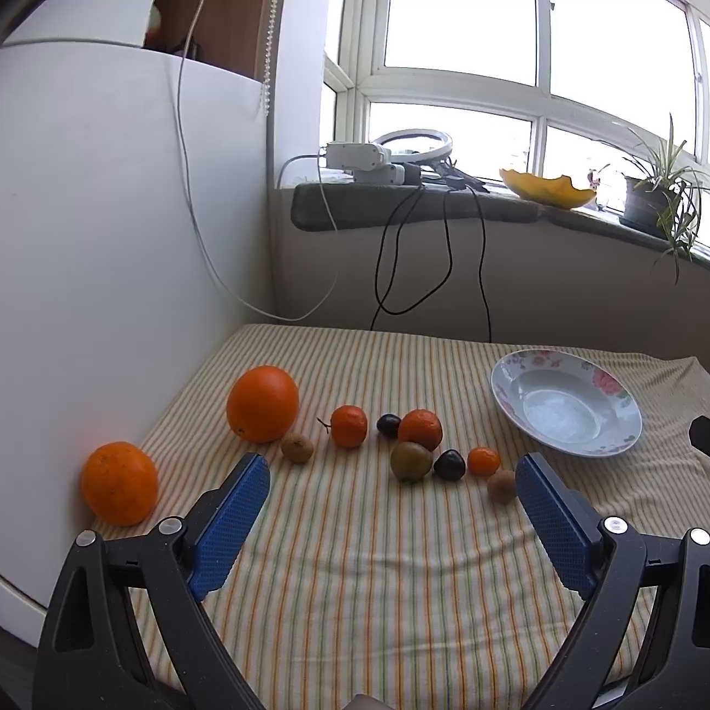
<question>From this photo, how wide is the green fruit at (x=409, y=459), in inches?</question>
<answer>1.3 inches.</answer>
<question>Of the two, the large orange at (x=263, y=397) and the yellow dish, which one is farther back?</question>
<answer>The yellow dish.</answer>
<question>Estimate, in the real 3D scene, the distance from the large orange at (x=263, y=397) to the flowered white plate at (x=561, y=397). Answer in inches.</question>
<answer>12.3 inches.</answer>
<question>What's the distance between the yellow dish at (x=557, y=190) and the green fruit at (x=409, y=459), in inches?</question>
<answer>19.5 inches.</answer>
